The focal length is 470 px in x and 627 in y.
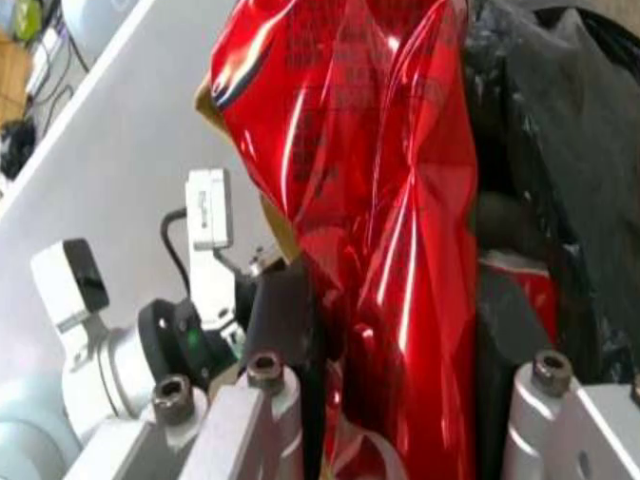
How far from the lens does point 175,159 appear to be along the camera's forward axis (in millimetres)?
654

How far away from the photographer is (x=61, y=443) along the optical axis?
1.006 feet

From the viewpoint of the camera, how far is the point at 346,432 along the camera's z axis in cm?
10.4

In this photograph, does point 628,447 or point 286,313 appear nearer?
point 628,447

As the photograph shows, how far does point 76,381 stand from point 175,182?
15.36 inches

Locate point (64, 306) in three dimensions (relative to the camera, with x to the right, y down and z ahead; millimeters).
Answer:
(-171, 34, 317)

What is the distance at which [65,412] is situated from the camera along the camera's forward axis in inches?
12.34

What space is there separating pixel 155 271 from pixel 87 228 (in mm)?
123

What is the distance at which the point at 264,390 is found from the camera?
8.3 centimetres

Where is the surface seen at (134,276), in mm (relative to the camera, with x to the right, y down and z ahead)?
(-298, 44, 761)

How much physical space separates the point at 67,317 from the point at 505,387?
0.31 meters

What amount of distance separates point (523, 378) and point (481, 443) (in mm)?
16

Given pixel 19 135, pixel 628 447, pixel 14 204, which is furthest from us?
pixel 19 135

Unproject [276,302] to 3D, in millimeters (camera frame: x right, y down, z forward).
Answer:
(-9, 10, 103)

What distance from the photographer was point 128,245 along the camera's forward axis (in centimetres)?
71.9

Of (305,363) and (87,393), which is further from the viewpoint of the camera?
(87,393)

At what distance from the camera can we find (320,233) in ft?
0.33

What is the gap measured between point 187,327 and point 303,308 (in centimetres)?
23.9

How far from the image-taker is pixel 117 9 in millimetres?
885

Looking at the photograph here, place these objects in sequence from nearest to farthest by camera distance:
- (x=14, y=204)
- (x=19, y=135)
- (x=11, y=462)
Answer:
(x=11, y=462) < (x=14, y=204) < (x=19, y=135)

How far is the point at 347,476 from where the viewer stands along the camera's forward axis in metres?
0.11

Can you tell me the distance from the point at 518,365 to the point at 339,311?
0.122ft

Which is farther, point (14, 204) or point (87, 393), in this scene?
point (14, 204)
